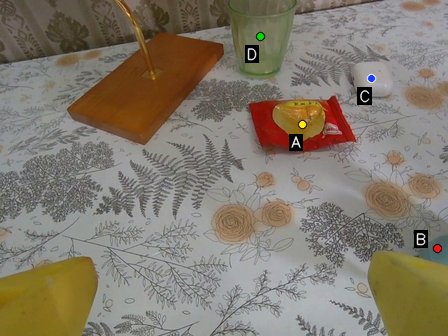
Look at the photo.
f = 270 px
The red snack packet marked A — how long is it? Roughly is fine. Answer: That's around 102 mm.
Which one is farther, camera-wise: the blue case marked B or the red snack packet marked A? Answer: The red snack packet is farther.
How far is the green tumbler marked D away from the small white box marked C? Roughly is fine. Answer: About 148 mm.
